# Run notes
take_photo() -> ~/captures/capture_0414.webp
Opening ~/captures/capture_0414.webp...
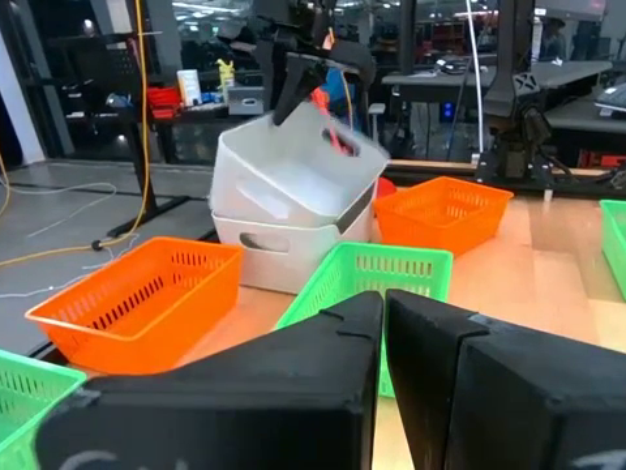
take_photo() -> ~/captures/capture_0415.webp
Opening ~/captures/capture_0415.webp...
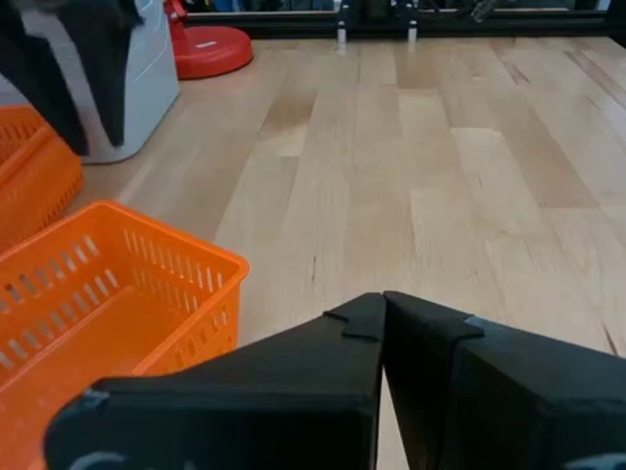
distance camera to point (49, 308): 0.24 meters.
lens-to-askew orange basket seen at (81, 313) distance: 0.25 meters.
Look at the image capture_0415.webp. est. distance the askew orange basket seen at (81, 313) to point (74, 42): 0.15 meters.
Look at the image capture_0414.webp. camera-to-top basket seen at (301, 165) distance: 0.56 meters.
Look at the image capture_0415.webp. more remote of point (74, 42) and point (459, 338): Point (74, 42).
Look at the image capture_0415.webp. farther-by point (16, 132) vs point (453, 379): 0.29 meters.
